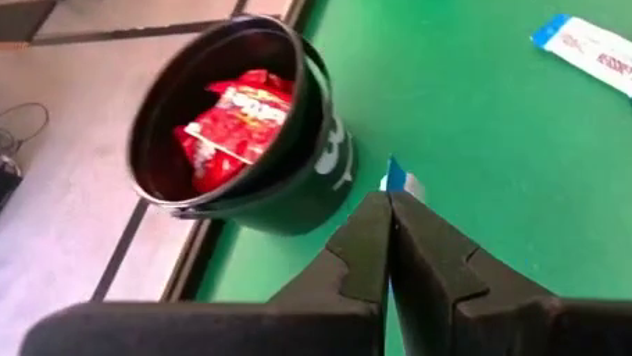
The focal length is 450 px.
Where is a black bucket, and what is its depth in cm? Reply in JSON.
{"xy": [284, 193], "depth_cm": 27.5}
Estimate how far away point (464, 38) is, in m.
0.373
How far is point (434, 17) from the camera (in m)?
0.400
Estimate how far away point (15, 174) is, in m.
2.397
